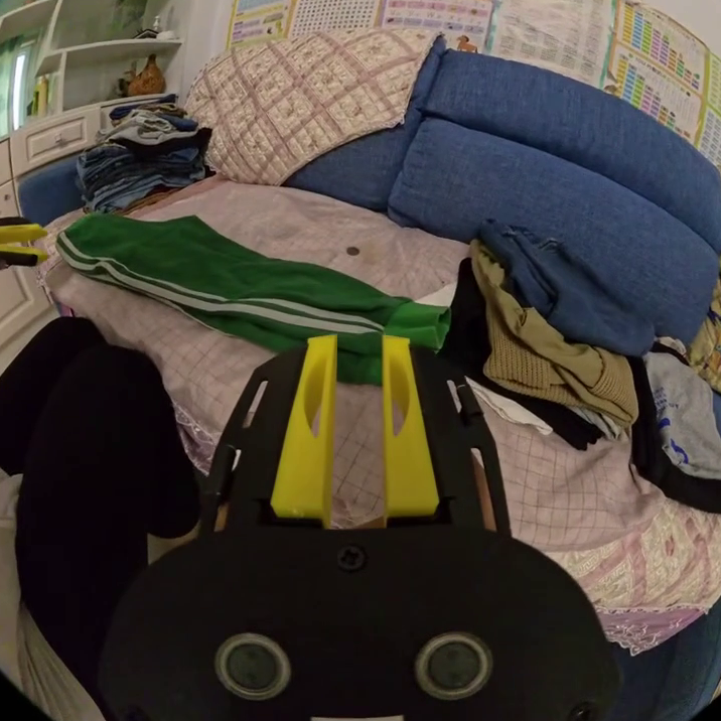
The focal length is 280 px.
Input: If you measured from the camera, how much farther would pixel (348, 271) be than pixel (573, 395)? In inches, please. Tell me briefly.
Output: Measured from the camera, pixel (348, 271) sits behind pixel (573, 395) by 9.5 inches.
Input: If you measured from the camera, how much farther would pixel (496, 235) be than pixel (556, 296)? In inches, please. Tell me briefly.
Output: Measured from the camera, pixel (496, 235) sits behind pixel (556, 296) by 8.4 inches.
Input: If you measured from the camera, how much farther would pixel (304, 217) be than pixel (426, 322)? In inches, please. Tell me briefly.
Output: Measured from the camera, pixel (304, 217) sits behind pixel (426, 322) by 14.3 inches.
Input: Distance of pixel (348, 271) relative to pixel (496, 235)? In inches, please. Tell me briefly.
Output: Between pixel (496, 235) and pixel (348, 271), the distance is 13.2 inches.
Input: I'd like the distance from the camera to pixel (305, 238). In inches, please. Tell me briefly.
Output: Measured from the camera, pixel (305, 238) is 25.6 inches away.
